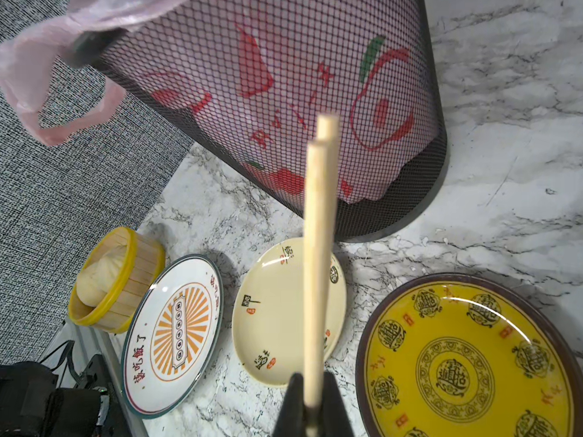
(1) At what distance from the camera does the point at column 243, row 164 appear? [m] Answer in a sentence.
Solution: The estimated depth of the point at column 243, row 164 from the camera is 0.231m.
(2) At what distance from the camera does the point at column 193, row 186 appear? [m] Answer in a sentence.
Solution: The estimated depth of the point at column 193, row 186 from the camera is 0.624m.
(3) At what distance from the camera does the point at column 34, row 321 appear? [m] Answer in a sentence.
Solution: The estimated depth of the point at column 34, row 321 from the camera is 0.671m.
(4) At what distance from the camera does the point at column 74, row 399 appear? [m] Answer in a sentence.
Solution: The estimated depth of the point at column 74, row 399 from the camera is 0.424m.
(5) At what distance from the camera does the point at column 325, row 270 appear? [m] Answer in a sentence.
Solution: The estimated depth of the point at column 325, row 270 from the camera is 0.071m.
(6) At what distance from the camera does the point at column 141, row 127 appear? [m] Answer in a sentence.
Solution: The estimated depth of the point at column 141, row 127 from the camera is 0.697m.
